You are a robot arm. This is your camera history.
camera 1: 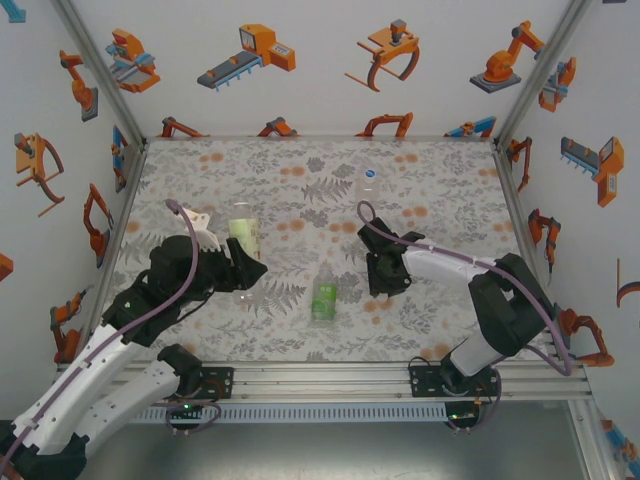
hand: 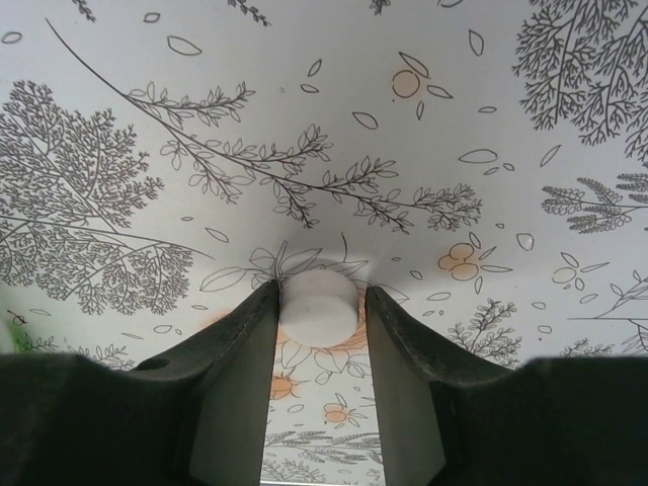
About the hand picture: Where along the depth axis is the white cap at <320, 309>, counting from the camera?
~5.5 inches.
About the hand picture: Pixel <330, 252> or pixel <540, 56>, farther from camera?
Pixel <330, 252>.
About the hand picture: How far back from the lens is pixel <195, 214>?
~5.2 inches.
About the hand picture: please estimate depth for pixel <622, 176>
~4.8 inches.
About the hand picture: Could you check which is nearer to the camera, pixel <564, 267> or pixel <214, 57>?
Pixel <214, 57>.
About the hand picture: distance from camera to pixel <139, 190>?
~5.0 inches.
